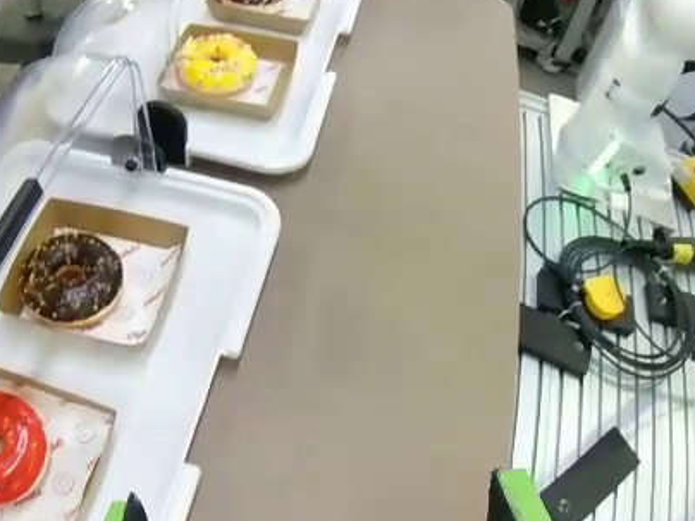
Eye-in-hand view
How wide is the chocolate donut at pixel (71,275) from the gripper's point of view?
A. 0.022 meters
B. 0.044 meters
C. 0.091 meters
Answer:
C
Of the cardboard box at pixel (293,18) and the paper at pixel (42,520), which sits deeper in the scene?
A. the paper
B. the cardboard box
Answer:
B
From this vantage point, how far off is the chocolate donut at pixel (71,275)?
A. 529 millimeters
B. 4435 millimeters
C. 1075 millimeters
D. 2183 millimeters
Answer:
A
